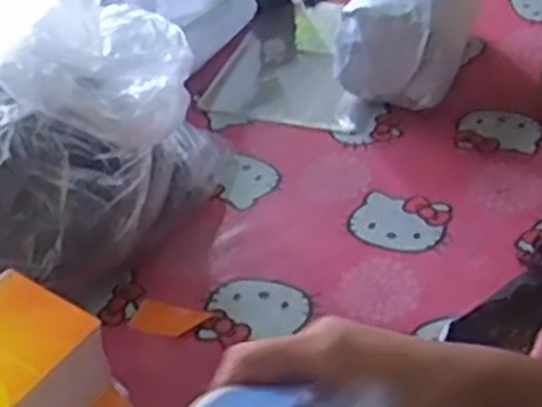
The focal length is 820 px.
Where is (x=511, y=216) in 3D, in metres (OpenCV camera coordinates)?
(0.202, 0.011, 0.690)

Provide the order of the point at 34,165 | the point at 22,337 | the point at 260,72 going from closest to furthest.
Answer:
the point at 22,337, the point at 34,165, the point at 260,72

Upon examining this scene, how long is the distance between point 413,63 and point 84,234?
0.362 metres

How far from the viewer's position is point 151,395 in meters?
0.593

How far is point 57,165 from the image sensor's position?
58.0cm

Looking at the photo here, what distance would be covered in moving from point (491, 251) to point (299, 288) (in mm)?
157

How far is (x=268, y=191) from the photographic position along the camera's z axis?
2.458 feet

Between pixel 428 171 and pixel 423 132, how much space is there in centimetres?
6.1

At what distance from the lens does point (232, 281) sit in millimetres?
665

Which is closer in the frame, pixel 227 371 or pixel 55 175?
pixel 227 371

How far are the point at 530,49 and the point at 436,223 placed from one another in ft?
0.827

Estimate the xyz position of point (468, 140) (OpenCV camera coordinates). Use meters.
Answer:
(0.189, -0.060, 0.781)

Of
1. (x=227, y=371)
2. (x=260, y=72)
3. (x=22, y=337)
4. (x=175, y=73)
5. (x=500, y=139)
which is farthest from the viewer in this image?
(x=260, y=72)

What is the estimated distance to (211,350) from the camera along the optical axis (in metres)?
0.613

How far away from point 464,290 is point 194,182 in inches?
9.63

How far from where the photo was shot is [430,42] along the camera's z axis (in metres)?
0.763

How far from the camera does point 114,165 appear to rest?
0.613m

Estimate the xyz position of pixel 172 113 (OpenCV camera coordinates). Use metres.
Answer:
(-0.077, -0.070, 0.634)

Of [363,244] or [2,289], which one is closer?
[2,289]

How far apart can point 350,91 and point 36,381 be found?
1.579 ft

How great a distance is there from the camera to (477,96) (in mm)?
865

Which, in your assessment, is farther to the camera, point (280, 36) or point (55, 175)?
point (280, 36)

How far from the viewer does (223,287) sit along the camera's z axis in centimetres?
66.1
